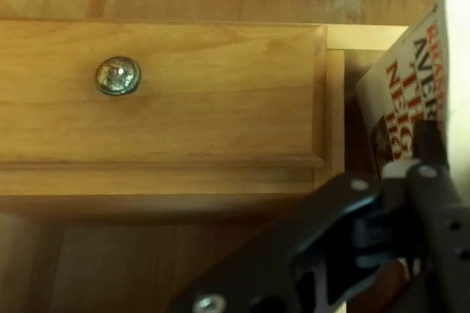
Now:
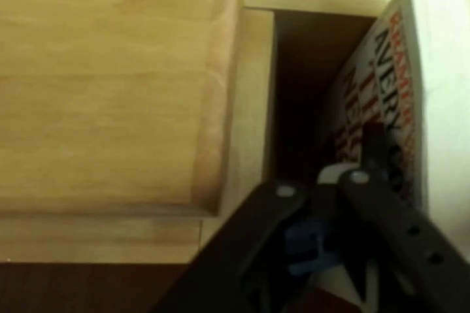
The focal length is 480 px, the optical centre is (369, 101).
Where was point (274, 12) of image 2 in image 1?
[344, 50]
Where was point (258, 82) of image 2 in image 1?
[338, 91]
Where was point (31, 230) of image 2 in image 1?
[225, 175]
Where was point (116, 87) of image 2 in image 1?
[268, 95]
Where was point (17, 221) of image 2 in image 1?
[218, 170]
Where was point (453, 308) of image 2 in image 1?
on the gripper
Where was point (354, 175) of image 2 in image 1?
on the gripper
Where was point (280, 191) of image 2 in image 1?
on the gripper
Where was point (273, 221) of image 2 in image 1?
on the gripper
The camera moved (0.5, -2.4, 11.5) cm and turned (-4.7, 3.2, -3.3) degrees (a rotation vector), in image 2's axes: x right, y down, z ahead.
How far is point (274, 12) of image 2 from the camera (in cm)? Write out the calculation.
In image 1: (344, 50)
Lens distortion: small
Corrected for the turn = (344, 50) rotated by (4.7, -3.2, 3.3) degrees = (321, 7)
Shift in x = 321 - 274 = 47 px
Pixels from centre = 321 - 369 = -48 px
Depth = (focal length * move right - pixels from centre * move ahead) / shift = (480 * 0.5 - (-48) * 11.5) / 47 = (240 - (-552)) / 47 = 792 / 47 = 16.9 cm
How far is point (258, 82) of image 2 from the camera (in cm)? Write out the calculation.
In image 1: (338, 91)
Lens distortion: small
Corrected for the turn = (338, 91) rotated by (4.7, -3.2, 3.3) degrees = (312, 49)
Shift in x = 312 - 258 = 54 px
Pixels from centre = 312 - 369 = -57 px
Depth = (focal length * move right - pixels from centre * move ahead) / shift = (480 * 0.5 - (-57) * 11.5) / 54 = (240 - (-655.5)) / 54 = 895.5 / 54 = 16.6 cm
